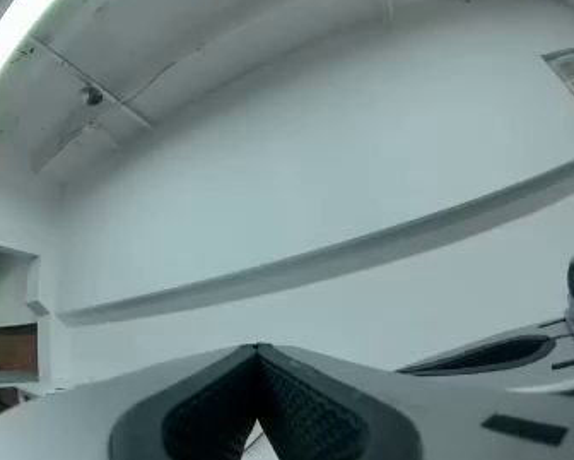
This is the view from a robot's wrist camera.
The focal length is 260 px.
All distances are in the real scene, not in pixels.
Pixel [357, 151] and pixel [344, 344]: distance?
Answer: 107.3 centimeters.
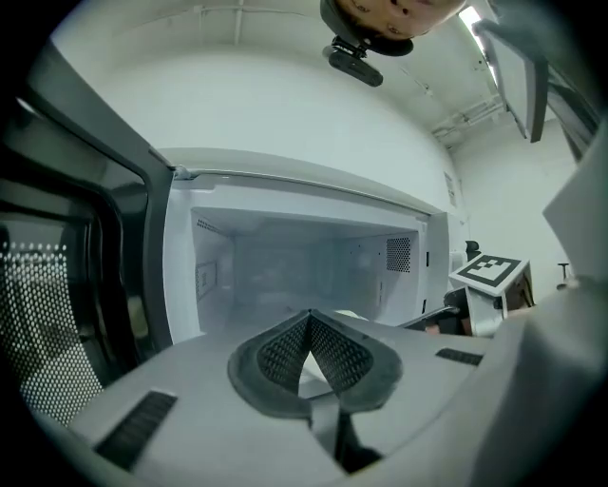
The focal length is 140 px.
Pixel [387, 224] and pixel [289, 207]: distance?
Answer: 12.0 centimeters.
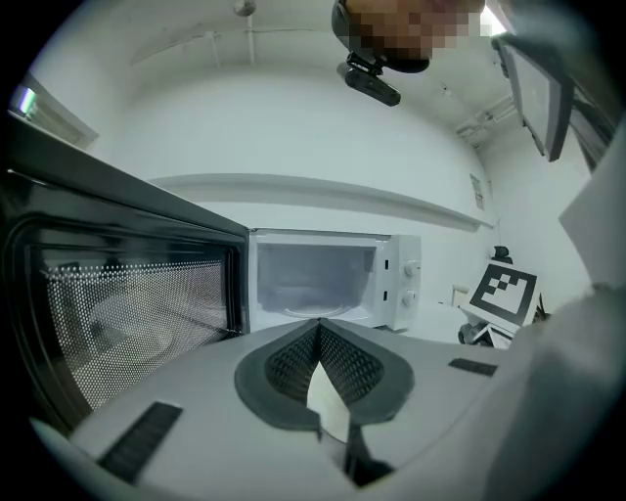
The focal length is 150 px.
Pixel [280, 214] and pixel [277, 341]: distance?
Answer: 104.4 centimeters.
